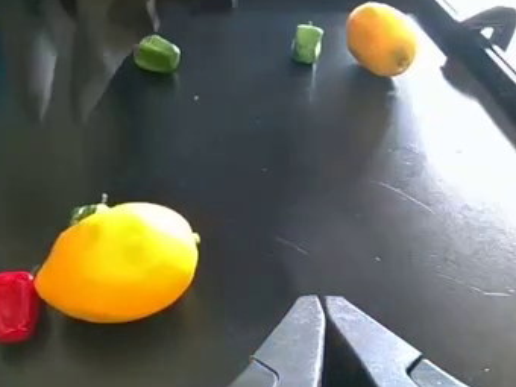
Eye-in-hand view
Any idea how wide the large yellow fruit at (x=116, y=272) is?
About 7.2 centimeters
